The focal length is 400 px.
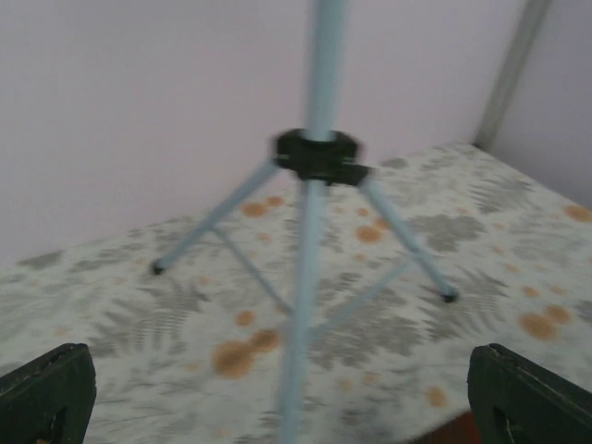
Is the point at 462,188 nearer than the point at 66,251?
No

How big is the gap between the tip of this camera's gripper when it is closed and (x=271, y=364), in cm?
35.4

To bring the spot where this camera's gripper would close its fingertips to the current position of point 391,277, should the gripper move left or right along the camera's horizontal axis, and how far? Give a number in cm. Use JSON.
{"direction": "right", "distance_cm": 12.8}

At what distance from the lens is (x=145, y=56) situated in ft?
1.476

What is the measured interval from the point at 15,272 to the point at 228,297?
0.286 metres

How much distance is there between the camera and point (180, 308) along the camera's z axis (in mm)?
477

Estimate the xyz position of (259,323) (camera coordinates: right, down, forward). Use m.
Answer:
(-0.043, 0.118, 0.468)

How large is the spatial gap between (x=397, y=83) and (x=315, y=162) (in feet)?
1.594

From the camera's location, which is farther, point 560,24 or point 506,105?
point 506,105

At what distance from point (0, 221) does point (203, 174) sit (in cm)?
26.7

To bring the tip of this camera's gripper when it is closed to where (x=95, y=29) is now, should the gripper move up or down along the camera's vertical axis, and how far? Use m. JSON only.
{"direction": "up", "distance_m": 0.238}

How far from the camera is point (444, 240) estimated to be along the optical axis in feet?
1.991

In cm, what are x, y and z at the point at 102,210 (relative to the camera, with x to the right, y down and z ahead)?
(-26.8, -1.6, 53.8)

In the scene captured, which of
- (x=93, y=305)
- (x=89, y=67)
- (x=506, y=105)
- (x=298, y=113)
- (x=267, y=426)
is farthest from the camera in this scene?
(x=506, y=105)

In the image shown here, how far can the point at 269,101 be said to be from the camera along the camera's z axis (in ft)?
1.872

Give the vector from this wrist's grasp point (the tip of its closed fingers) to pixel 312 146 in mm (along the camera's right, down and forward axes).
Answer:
(13, -83, 166)

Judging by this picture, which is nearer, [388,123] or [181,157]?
[181,157]

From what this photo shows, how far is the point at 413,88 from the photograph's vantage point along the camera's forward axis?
0.702m

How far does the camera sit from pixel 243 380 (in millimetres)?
412

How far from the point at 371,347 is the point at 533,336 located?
195 millimetres

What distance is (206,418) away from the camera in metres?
0.379

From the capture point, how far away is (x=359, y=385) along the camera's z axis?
0.417 meters

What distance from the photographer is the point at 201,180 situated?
59.3 centimetres

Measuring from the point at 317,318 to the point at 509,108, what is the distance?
2.045 feet

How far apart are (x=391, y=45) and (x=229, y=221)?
368 millimetres

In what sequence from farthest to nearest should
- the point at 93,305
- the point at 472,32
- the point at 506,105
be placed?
the point at 506,105 → the point at 472,32 → the point at 93,305

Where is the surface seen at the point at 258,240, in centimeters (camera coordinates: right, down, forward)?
(-5.5, 2.6, 58.1)
